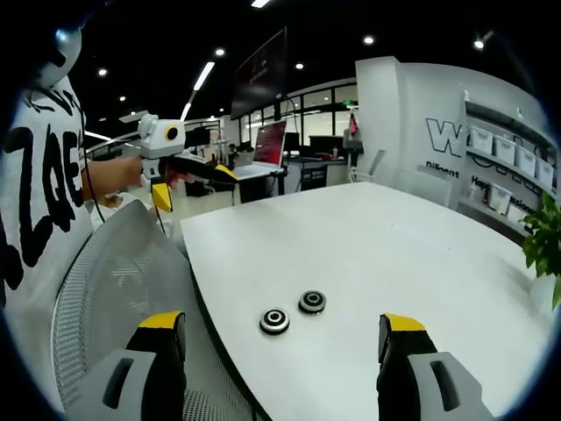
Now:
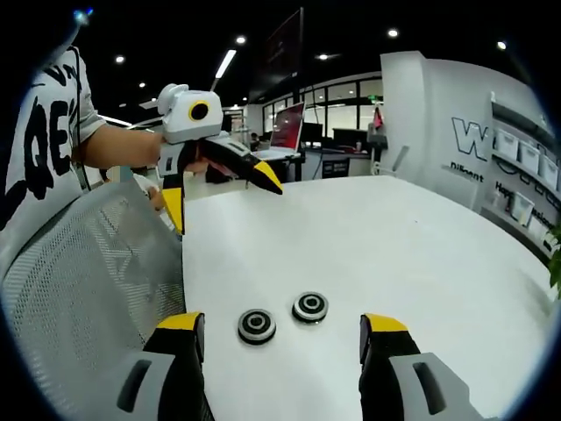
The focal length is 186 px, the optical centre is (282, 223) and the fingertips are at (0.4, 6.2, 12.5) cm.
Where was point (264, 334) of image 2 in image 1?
[281, 325]
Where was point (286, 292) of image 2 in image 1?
[291, 291]
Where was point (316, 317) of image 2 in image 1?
[317, 308]
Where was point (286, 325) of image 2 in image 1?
[295, 318]
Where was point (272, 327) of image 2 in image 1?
[287, 320]
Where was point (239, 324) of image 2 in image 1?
[261, 319]
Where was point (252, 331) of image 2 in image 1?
[272, 324]
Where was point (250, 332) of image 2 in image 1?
[270, 325]
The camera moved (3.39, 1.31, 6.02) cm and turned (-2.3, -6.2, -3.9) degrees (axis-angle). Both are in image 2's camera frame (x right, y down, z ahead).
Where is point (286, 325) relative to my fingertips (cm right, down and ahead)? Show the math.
Match in image 1: (295, 318)
Lens distortion: large, but it has little effect on this depth
Without the rotation = (295, 318) rotated by (2.3, 6.2, 3.9) degrees = (309, 311)
Disparity in x = 309 - 286 = 23 px
Pixels from centre = 309 - 282 = 27 px
Depth = (focal length * move right - pixels from centre * move ahead) / disparity = (186 * 3.39 - 27 * 6.02) / 23 = (630.54 - 162.54) / 23 = 468 / 23 = 20.3 cm
Right of the camera ~ 0.4 cm
Down from the camera ~ 12.5 cm
From the fingertips = (right, down, depth) - fingertips = (0.4, 12.5, 20.3) - (0.4, 6.2, 12.5) = (0.0, 6.3, 7.8) cm
Between the fingers? no
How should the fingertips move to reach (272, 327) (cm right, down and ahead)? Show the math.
Match in image 1: (287, 320)
Lens distortion: large, but it has little effect on this depth
Without the rotation = (287, 320) rotated by (2.3, 6.2, 3.9) degrees = (301, 312)
Disparity in x = 301 - 272 = 29 px
Pixels from centre = 301 - 282 = 19 px
Depth = (focal length * move right - pixels from centre * move ahead) / disparity = (186 * 3.39 - 19 * 6.02) / 29 = (630.54 - 114.38) / 29 = 516.16 / 29 = 17.8 cm
Right of the camera ~ -1.2 cm
Down from the camera ~ 11.2 cm
From the fingertips = (right, down, depth) - fingertips = (-1.2, 11.2, 17.8) - (0.4, 6.2, 12.5) = (-1.6, 5.0, 5.3) cm
Between the fingers? no
